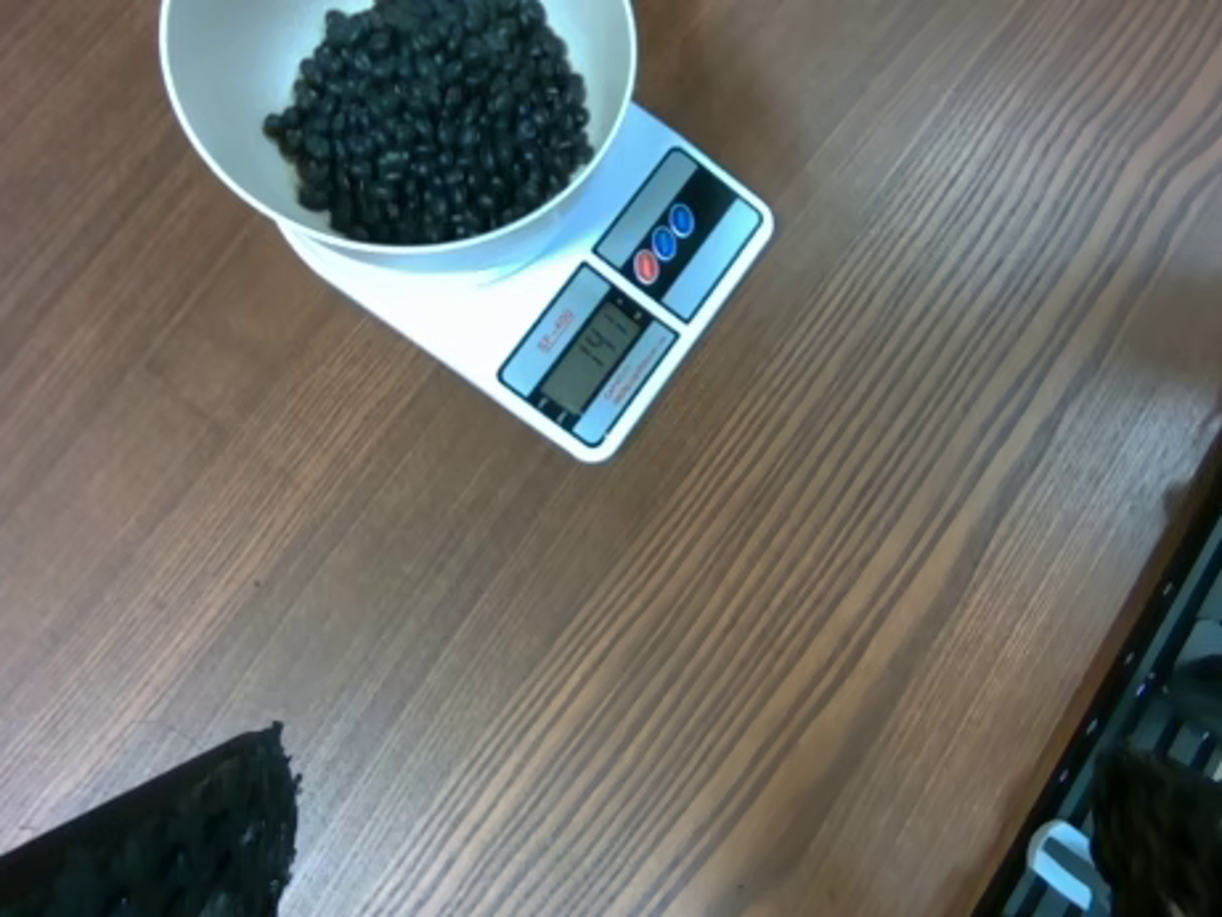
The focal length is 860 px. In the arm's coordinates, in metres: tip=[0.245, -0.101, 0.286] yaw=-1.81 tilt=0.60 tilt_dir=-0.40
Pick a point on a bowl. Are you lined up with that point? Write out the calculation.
Bowl: at (210, 107)
Where the gripper would land if lowered straight down: (638, 643)
Offset right in the picture ≈ -0.162 m
Offset up in the picture ≈ 0.197 m
Picture right, in the arm's axes = (cos(yaw), sin(yaw)) = (cos(-1.81), sin(-1.81)) = (-0.237, -0.972)
Picture up, in the arm's axes = (-sin(yaw), cos(yaw)) = (0.972, -0.237)
Move = offset right · picture right + offset up · picture up = -0.162 · (-0.237, -0.972) + 0.197 · (0.972, -0.237) = (0.230, 0.111) m
Goal = tip + move = (0.245, -0.101) + (0.230, 0.111) = (0.475, 0.010) m
Length of the move = √(0.230² + 0.111²) = 0.255 m
Lined up (within 0.02 m)? 0.255 ≥ 0.02, so no
